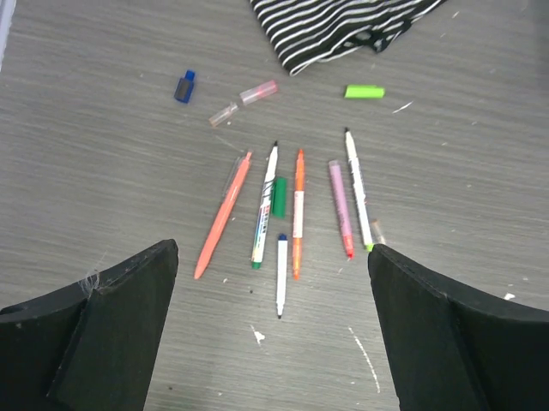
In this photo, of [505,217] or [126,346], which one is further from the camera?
[505,217]

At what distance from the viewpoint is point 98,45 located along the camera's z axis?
0.35 m

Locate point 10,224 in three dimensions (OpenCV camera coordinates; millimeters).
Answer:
(-273, 19, 344)

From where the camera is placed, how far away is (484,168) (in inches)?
14.57

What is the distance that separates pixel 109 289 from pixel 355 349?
327mm

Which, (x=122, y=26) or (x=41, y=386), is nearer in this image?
(x=41, y=386)

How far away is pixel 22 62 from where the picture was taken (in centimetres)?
34.8

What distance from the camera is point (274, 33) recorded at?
1.136ft

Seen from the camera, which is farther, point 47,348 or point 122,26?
point 122,26

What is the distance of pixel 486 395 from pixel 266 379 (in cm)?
32.4

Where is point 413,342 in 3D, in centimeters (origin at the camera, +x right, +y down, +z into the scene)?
(4.2, 4.1, 10.0)

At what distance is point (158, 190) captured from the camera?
1.155ft

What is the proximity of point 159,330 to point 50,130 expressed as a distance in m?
0.32

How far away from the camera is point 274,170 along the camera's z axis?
0.36 meters

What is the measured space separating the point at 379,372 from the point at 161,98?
37.4 centimetres

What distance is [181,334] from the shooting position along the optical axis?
350 mm

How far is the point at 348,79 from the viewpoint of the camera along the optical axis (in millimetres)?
365

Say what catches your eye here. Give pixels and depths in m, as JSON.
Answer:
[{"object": "dark blue cap", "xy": [184, 86], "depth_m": 0.345}, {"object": "bright green cap", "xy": [364, 91], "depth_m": 0.355}, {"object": "dark green cap", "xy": [280, 195], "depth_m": 0.350}, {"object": "striped cloth", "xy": [343, 26], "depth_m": 0.337}, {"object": "tabletop", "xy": [104, 171], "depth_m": 0.350}, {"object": "pens", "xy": [298, 215], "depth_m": 0.351}]
